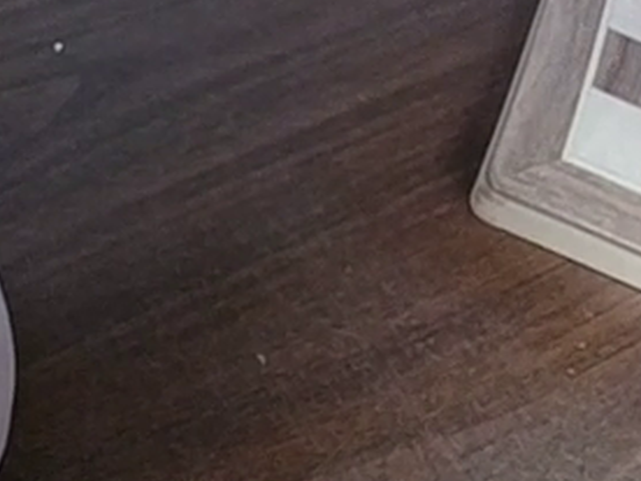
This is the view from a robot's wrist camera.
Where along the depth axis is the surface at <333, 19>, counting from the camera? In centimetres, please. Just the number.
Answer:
29.7
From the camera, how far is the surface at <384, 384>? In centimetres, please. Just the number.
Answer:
24.8
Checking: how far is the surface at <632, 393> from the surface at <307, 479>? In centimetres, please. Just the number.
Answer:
11.3
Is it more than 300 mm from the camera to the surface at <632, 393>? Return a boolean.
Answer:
False
